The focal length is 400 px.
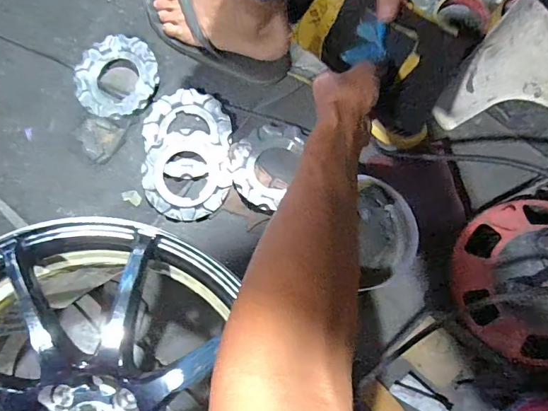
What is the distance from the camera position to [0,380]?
1.152 ft

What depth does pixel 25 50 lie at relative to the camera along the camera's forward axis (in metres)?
0.66

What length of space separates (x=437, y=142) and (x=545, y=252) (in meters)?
0.20

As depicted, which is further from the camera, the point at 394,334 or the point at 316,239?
the point at 394,334

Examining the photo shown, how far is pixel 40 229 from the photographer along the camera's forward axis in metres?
0.40

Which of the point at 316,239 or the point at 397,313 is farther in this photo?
the point at 397,313

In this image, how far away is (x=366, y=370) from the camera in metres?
0.56

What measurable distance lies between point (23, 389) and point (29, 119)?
1.457 feet

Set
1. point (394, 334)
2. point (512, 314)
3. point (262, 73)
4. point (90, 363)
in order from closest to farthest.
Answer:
1. point (90, 363)
2. point (512, 314)
3. point (394, 334)
4. point (262, 73)

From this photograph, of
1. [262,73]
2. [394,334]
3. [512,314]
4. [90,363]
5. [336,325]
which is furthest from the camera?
[262,73]

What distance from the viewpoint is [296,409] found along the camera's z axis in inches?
7.18

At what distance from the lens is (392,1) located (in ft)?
1.48

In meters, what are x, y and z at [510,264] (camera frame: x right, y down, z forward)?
(0.286, 0.074, 0.504)

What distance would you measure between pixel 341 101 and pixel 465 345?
40.2 cm

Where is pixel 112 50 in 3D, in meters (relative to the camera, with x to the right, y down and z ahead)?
(-0.257, -0.243, 0.642)

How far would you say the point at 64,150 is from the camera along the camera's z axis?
0.62 metres

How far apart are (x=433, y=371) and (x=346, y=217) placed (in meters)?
0.39

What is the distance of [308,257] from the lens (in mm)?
239

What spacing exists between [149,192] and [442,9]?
52.4 centimetres

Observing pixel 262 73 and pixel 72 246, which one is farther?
pixel 262 73

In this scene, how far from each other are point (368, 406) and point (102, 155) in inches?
21.32

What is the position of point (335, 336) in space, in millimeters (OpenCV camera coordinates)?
(35, 75, 226)

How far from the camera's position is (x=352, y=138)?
0.36m
